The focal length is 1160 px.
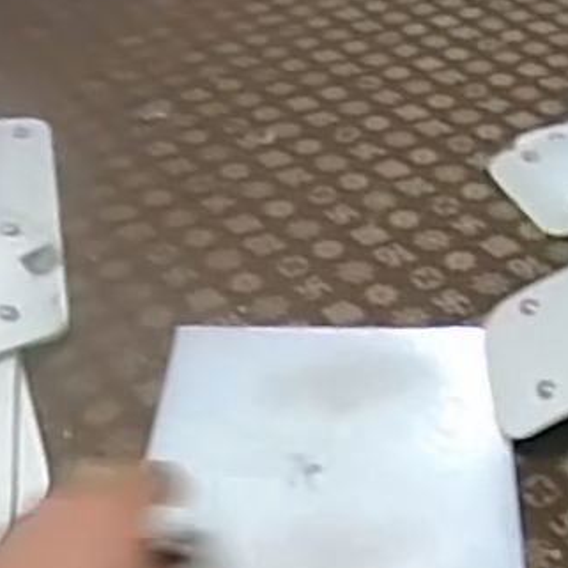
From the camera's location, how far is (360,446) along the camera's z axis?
62.9 cm

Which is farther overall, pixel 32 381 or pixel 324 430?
pixel 32 381

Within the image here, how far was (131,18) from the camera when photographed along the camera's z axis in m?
1.10

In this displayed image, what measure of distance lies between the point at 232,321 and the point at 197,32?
416 mm

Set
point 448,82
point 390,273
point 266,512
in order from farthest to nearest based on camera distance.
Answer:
point 448,82, point 390,273, point 266,512

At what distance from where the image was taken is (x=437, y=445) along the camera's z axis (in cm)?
62.2

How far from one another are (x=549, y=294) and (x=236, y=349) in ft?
0.63

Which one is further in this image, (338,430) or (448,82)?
(448,82)

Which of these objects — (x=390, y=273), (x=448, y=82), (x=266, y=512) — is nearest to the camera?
(x=266, y=512)

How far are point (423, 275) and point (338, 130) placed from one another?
0.680 feet

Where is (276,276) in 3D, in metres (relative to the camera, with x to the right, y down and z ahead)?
(-0.004, -0.005, 0.787)

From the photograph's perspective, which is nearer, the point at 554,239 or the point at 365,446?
the point at 365,446

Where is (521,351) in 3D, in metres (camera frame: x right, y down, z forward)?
(0.135, 0.038, 0.654)

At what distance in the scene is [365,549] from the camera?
0.58 metres

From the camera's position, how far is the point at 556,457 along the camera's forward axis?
2.075 ft

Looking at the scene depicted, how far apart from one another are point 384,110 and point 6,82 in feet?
1.06

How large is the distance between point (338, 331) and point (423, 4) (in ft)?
1.70

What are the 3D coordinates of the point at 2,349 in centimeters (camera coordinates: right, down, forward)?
(-16.5, 3.9, 69.7)

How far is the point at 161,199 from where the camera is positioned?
34.21 inches

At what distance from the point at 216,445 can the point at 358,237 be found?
23.6 centimetres

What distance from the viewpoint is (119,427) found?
0.68 m

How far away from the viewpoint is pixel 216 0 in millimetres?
1138

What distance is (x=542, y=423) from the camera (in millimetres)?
619
